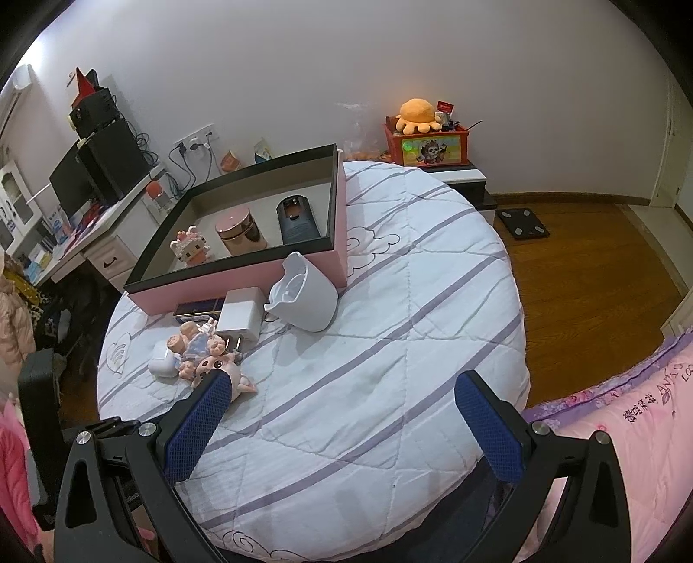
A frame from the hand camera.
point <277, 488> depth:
146 millimetres.
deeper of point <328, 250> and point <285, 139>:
Point <285, 139>.
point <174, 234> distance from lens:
366 millimetres.
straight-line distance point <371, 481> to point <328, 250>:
178 millimetres.
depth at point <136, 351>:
259 millimetres.
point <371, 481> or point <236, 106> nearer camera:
Point <371, 481>.
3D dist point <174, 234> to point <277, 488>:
394 millimetres.
